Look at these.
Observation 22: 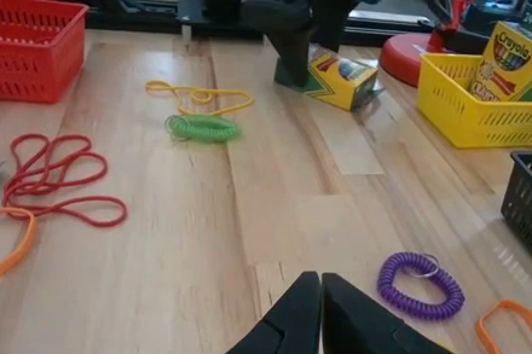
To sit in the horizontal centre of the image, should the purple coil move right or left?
left

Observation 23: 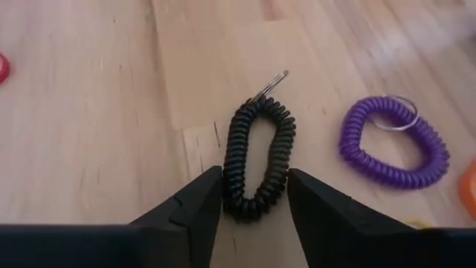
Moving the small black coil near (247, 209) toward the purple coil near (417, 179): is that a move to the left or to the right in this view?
right

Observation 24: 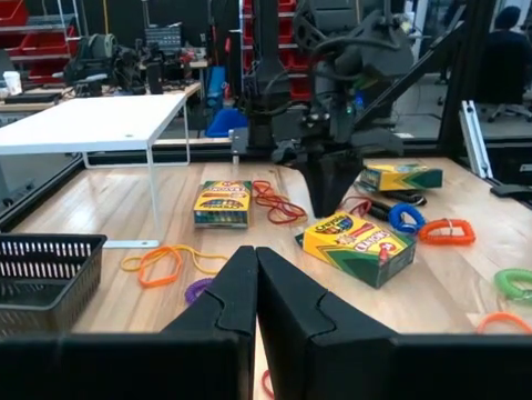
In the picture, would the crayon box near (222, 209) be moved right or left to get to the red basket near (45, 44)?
left

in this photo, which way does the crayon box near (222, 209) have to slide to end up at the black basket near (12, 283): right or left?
left

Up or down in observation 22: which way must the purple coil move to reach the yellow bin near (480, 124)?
up

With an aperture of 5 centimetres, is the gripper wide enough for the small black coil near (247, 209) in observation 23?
yes

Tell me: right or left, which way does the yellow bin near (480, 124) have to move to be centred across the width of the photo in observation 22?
left

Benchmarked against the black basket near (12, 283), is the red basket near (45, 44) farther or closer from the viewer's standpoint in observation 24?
farther

